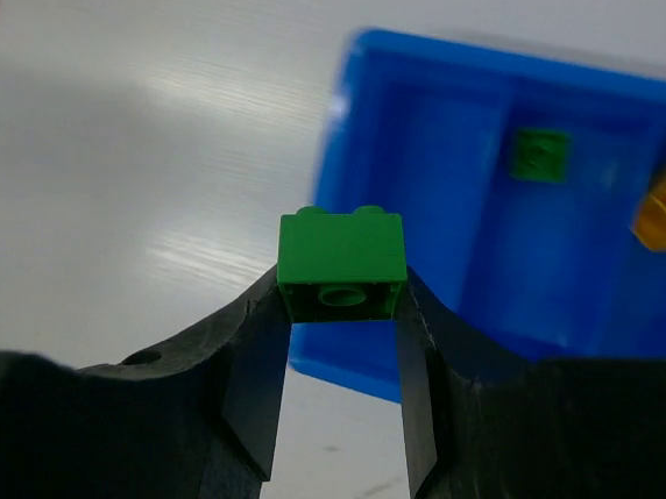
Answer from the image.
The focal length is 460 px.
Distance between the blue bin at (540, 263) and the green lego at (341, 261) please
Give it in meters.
0.23 meters.
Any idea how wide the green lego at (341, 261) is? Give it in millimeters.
36 millimeters.
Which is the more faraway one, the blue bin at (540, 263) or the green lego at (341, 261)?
The blue bin.
